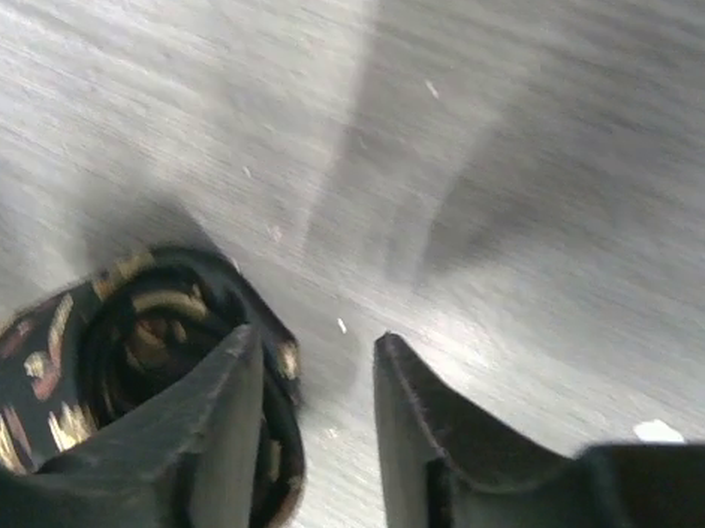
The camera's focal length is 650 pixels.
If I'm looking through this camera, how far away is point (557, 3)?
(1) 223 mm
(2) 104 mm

2

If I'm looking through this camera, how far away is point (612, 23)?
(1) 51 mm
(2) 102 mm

2

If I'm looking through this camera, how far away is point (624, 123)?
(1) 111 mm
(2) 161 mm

1

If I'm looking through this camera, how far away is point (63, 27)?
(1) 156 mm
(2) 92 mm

1

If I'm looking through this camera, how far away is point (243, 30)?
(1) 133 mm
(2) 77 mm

1

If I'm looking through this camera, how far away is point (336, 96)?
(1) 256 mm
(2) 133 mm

2

